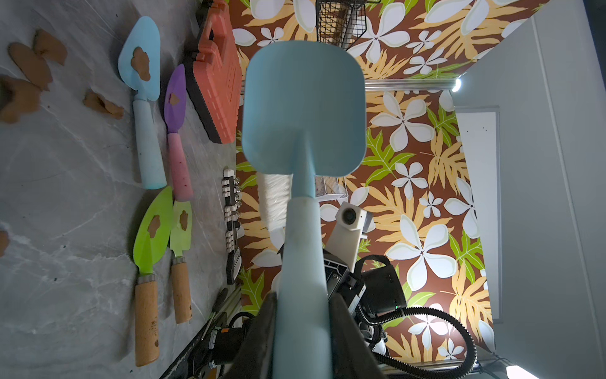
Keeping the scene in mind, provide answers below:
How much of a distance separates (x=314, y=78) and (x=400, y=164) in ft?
2.799

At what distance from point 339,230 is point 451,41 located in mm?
819

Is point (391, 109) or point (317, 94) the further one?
point (391, 109)

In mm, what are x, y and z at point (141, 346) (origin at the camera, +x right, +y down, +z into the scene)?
(-177, 165, 234)

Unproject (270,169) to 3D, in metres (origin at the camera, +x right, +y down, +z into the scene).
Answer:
(-0.017, -0.009, 0.117)

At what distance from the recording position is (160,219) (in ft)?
0.986

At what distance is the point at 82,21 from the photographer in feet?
0.663

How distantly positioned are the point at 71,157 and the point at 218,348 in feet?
1.429

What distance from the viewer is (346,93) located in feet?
0.403

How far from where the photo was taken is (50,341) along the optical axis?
0.167 meters

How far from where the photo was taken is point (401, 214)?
84.0cm

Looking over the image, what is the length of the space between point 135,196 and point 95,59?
0.141 m

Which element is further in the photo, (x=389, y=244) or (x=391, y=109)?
(x=391, y=109)

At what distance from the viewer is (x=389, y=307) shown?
29.6 centimetres

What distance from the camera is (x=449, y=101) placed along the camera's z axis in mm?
953

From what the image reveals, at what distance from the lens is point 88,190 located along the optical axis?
202 mm

